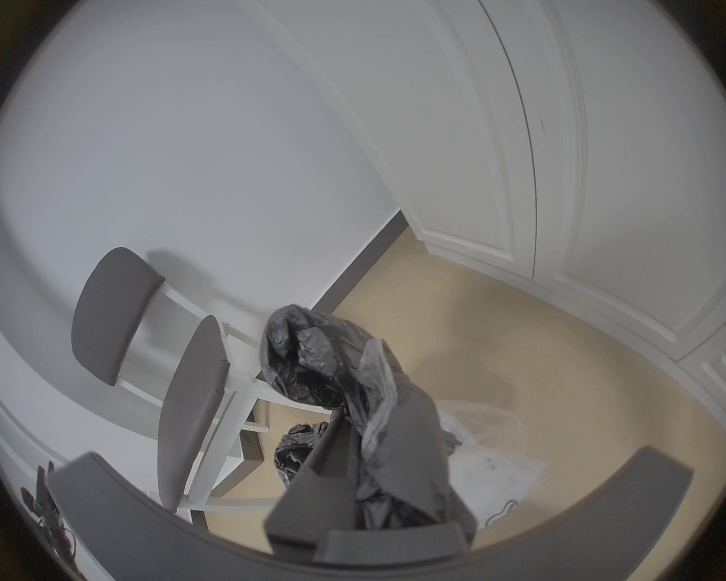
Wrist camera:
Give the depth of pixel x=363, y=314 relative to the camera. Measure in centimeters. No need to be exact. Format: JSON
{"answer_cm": 77}
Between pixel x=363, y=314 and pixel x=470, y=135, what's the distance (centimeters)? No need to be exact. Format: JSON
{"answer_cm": 64}
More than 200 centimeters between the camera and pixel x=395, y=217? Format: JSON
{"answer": false}
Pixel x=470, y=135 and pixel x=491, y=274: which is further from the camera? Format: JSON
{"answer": "pixel x=491, y=274"}
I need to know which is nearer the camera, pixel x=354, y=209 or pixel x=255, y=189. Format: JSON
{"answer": "pixel x=255, y=189"}
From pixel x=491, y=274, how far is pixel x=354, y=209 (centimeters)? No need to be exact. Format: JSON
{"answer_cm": 54}
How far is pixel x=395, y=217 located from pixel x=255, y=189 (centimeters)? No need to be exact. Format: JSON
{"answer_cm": 57}
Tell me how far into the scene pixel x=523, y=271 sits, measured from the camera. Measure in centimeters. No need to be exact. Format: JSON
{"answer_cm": 40}
